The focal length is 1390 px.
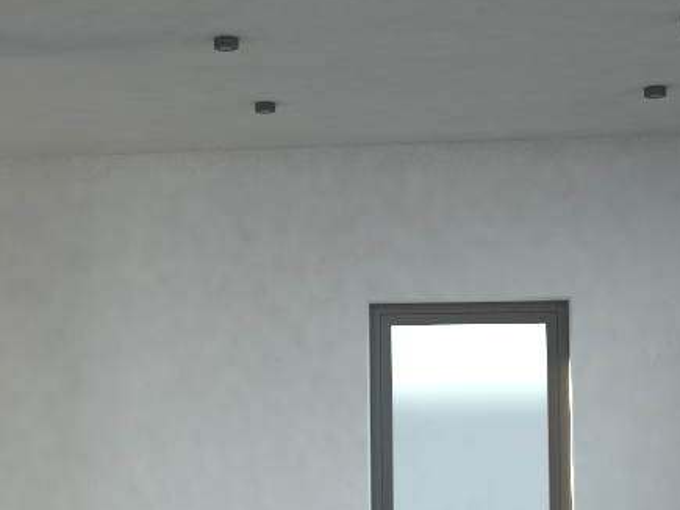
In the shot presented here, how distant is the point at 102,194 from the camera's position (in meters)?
6.42

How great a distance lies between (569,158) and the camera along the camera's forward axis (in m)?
6.26

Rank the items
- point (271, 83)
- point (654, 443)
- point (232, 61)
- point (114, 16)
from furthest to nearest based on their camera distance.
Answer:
1. point (654, 443)
2. point (271, 83)
3. point (232, 61)
4. point (114, 16)

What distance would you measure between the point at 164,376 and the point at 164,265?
20.1 inches

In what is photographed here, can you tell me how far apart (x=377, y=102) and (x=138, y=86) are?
96 cm

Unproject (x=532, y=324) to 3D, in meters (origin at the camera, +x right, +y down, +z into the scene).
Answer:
(0.87, 0.32, 6.40)

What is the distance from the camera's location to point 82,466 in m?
6.28

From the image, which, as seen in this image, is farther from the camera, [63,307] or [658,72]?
[63,307]

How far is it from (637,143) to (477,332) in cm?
109

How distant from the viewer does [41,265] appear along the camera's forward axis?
6.41 metres

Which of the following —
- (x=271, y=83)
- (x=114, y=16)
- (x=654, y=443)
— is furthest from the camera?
(x=654, y=443)

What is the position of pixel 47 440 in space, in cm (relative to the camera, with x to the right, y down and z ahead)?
(-135, 86, 630)

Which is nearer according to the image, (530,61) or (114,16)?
(114,16)

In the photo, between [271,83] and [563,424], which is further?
[563,424]

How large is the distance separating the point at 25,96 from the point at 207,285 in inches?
55.6

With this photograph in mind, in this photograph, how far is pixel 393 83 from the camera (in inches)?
205

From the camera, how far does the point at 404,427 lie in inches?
252

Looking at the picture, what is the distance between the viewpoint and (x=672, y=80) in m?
5.26

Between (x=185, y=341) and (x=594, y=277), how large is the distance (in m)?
1.85

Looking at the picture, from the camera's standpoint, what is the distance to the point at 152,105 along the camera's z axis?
5481mm

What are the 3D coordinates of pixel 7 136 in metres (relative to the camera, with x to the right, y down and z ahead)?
(-1.45, -0.52, 6.01)

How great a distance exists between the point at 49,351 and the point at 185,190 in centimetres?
98

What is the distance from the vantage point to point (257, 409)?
6239 mm
